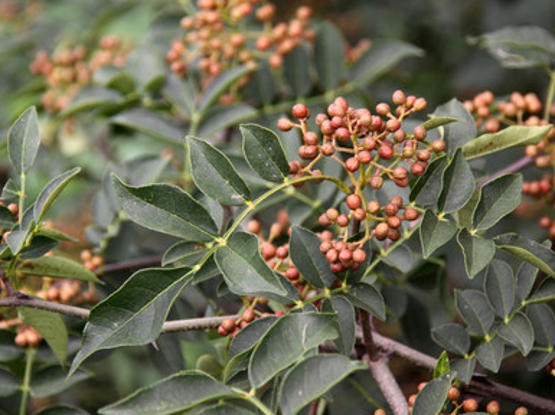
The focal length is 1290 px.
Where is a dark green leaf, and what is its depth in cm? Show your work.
Location: (133, 311)
Edges: (69, 372), (188, 268)
Size in the image = √((188 − 69)² + (372 − 268)²) = 158 px
Real size ≈ 4.7 cm
Distance = focal length × real size ÷ size in the image = 1290 × 4.7 ÷ 158 = 38.4 cm
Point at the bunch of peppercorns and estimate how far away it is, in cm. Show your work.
Location: (363, 169)
Edges: (353, 268), (378, 104)
Size in the image = √((378 − 353)² + (268 − 104)²) = 166 px
Real size ≈ 5.1 cm
Distance = focal length × real size ÷ size in the image = 1290 × 5.1 ÷ 166 = 39.6 cm
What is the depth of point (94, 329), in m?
0.38
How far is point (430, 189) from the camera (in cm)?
40.0
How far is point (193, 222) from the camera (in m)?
0.40
